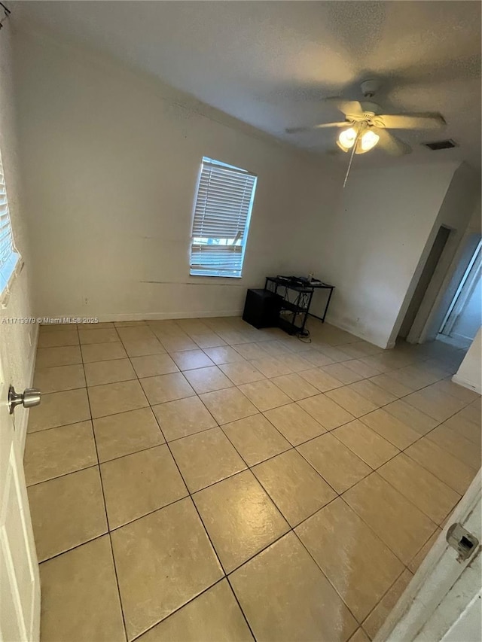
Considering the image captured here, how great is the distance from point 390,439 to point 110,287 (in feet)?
10.8

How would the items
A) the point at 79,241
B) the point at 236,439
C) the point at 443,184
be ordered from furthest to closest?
1. the point at 443,184
2. the point at 79,241
3. the point at 236,439

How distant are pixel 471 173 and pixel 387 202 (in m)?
0.99

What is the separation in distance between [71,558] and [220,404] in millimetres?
1273

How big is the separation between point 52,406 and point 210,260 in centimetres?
258

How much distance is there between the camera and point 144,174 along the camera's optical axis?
296 cm

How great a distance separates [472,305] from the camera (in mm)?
4941

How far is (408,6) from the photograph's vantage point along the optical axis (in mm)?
1395

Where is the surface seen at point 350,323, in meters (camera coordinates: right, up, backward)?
(1.89, -0.04, -4.57)

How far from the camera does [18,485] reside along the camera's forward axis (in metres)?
0.77

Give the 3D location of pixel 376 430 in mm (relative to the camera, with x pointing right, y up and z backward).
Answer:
(1154, -927, -2254)

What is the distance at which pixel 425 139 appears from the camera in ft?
9.32

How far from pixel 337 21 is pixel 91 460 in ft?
9.71

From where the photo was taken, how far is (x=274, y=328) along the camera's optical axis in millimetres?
4133

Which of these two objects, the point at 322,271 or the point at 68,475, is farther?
the point at 322,271

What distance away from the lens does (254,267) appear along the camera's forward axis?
422cm

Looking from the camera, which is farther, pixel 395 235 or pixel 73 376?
pixel 395 235

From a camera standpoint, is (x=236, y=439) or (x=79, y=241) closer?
(x=236, y=439)

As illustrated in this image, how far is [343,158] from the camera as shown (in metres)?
3.95

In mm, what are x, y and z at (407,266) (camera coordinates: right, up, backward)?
(2369, 781, -3770)

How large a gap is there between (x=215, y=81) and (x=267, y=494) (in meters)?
3.30

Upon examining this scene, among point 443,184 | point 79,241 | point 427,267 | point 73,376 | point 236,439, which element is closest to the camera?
point 236,439

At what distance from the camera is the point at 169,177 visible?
3109 millimetres
